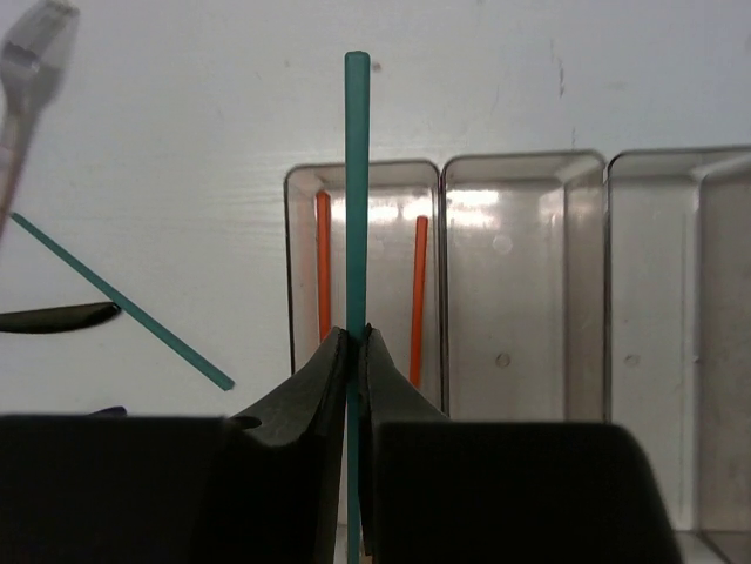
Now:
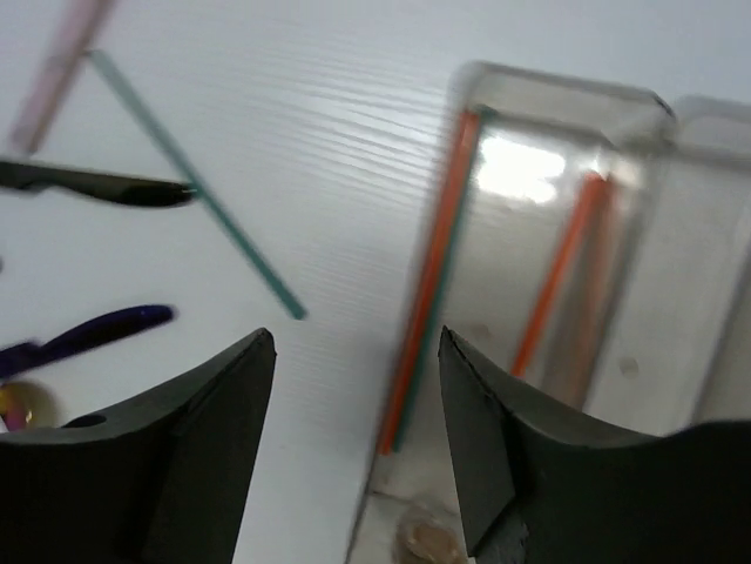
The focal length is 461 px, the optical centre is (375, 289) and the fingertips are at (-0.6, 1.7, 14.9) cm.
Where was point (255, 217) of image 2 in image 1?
[172, 315]
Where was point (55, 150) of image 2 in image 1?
out of view
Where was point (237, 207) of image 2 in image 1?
[155, 311]
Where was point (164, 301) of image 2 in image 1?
[117, 403]
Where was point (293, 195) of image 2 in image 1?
[198, 289]
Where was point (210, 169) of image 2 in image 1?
[126, 286]
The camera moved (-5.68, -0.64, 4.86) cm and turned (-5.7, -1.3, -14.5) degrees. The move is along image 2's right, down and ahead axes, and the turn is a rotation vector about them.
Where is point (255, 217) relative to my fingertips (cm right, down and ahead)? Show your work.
Same point in image 1: (172, 315)
Lens distortion: small
Corrected for the turn = (172, 315) rotated by (5.7, 1.3, 14.5) degrees = (189, 219)
Disparity in x = 189 − 255 = -66 px
Pixels from centre = 189 − 375 = -186 px
Depth = (focal length × move right − pixels from centre × move ahead) / disparity = (461 × (-5.68) − (-186) × 4.86) / (-66) = (-2618.48 − (-903.96)) / (-66) = -1714.52 / (-66) = 26.0 cm
Right of the camera = (x − centre x) × depth / focal length = (255 − 375) × 26.0 / 461 = -6.8 cm
Down from the camera = (y − centre y) × depth / focal length = (217 − 289) × 26.0 / 461 = -4.1 cm
From the fingertips = (right, down, depth) − fingertips = (-6.8, -4.1, 26.0) − (-0.6, 1.7, 14.9) = (-6.2, -5.8, 11.1) cm
Between the fingers? no
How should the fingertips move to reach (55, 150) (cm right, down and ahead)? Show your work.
Same point in image 1: out of view, so can't triangulate
Depth ≈ 26.9 cm
Right of the camera ≈ -19.0 cm
Down from the camera ≈ -8.2 cm
From the fingertips = (right, down, depth) − fingertips = (-19.0, -8.2, 26.9) − (-0.6, 1.7, 14.9) = (-18.4, -9.9, 12.0) cm
Between the fingers? no
